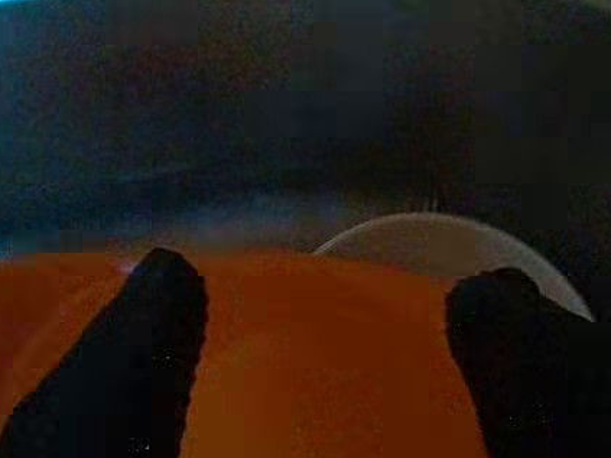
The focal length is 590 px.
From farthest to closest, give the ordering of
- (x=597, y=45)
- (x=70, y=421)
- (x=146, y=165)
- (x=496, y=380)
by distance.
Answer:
1. (x=146, y=165)
2. (x=597, y=45)
3. (x=496, y=380)
4. (x=70, y=421)

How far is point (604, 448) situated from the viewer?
6.3 cm

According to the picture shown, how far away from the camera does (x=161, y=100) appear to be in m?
0.315

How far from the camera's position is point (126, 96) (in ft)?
1.013

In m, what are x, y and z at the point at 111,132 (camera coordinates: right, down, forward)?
(-0.107, -0.054, 0.318)

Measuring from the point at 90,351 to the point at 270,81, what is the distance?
0.881 ft

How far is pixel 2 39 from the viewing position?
280mm

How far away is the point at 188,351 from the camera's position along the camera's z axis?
0.085 metres

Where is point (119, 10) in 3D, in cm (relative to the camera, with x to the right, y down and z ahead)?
(-9.3, -10.9, 28.7)

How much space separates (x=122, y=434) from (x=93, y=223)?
30.3cm

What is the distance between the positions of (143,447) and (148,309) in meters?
0.021

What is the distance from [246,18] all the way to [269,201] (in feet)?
0.374

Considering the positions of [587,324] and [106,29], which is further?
[106,29]

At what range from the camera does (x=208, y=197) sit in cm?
35.7

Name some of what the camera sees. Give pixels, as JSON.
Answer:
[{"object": "white round dish", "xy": [436, 240]}, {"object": "orange plate", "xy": [304, 455]}]

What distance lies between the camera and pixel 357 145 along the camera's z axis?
35.1 cm

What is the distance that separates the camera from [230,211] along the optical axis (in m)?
0.365

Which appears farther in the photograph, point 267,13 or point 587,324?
point 267,13
